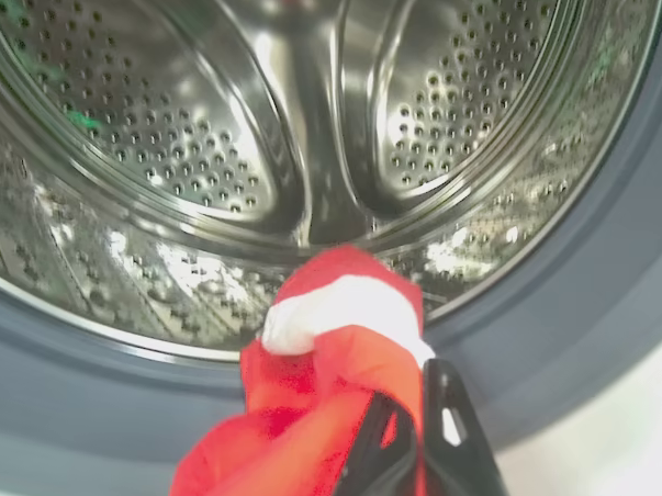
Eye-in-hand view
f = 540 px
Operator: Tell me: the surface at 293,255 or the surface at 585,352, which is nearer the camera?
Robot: the surface at 585,352
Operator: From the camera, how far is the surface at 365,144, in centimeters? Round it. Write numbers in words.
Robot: forty-nine centimetres
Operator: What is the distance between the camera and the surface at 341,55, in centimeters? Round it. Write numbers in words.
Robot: forty-six centimetres
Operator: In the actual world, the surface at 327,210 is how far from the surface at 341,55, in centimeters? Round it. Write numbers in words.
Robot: fourteen centimetres
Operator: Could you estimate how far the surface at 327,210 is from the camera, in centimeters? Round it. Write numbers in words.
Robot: fifty-one centimetres
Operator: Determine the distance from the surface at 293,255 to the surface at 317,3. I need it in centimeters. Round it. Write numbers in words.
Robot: twenty-one centimetres
